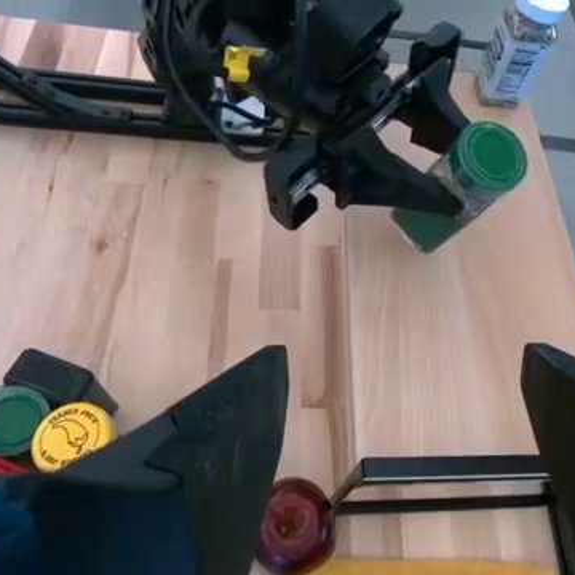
To center the yellow-lidded jar seen at (75, 432) on the gripper's axis, what sideways and vertical motion is required in centimeters? Positive means right and down.
[-19.8, 15.4]

How far does the arm still need to advance before the fingertips are even with the yellow-lidded jar seen at (75, 432) in centimeters?
18.8

where's the green-lidded oregano jar seen at (479, 170) from the tool tip, lateral vertical and depth
Give it in centimeters. Use signs: + is right and down and forward.
[5.9, -1.3, 20.8]

How do I reposition the tool tip sideways and up or down so it's aimed at the white-lidded jar seen at (526, 31) in centimeters? Count right and down as positive.
[13.5, -10.6]

